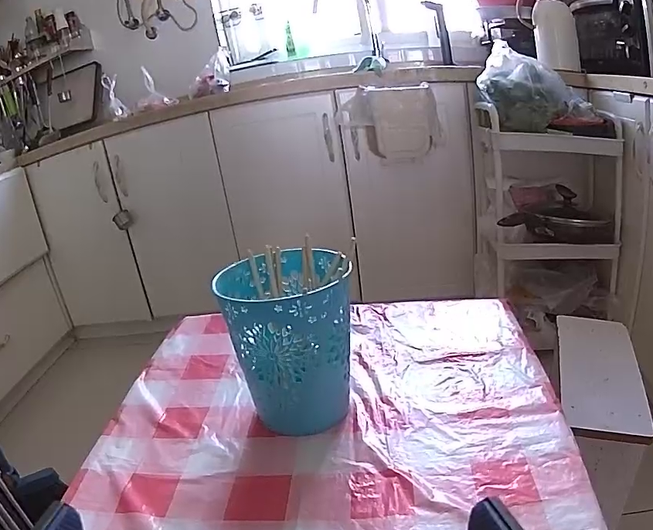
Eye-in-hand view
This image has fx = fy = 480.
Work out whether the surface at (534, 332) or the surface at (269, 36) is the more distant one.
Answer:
The surface at (269, 36)
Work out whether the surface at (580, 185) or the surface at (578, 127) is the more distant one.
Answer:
The surface at (580, 185)
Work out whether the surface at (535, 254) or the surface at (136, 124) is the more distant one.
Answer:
The surface at (136, 124)
